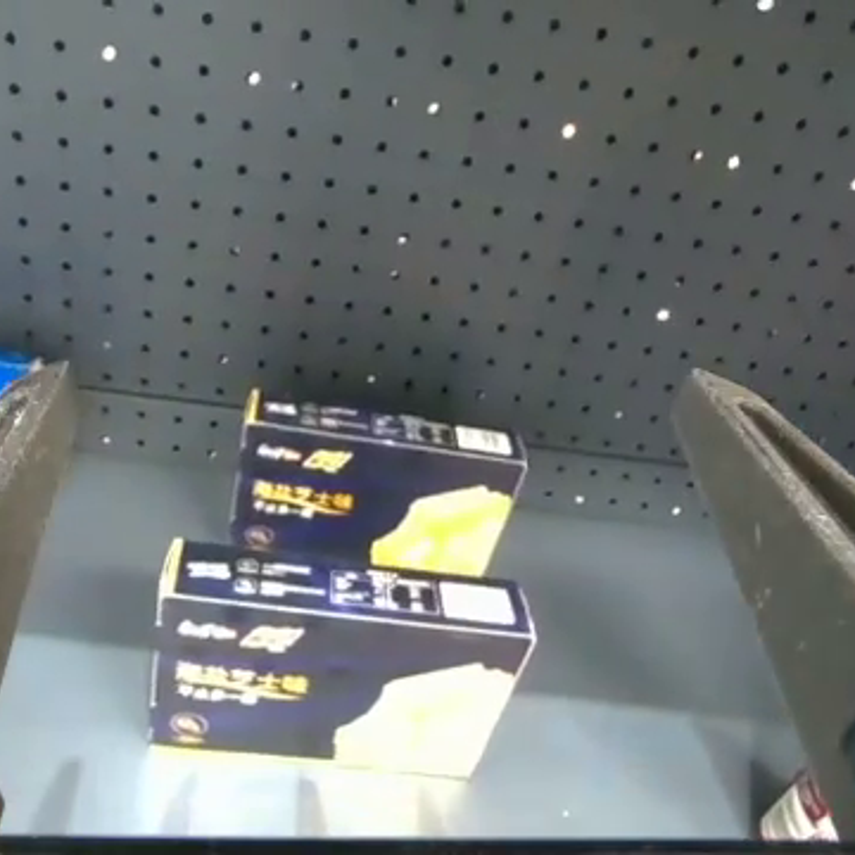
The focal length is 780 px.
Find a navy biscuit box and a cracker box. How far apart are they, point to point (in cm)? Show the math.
Navy biscuit box: pixel (333, 661), depth ≈ 37.6 cm
Cracker box: pixel (376, 488), depth ≈ 50.2 cm
Difference across the image ≈ 8.2 cm
Depth difference = 50.2 - 37.6 = 12.6 cm
Straight-line distance = √(difference across the image² + depth difference²) = √(8.2² + 12.6²) = 15.0 cm
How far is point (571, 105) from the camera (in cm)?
45.7
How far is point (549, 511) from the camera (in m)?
0.614
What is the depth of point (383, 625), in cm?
36.3
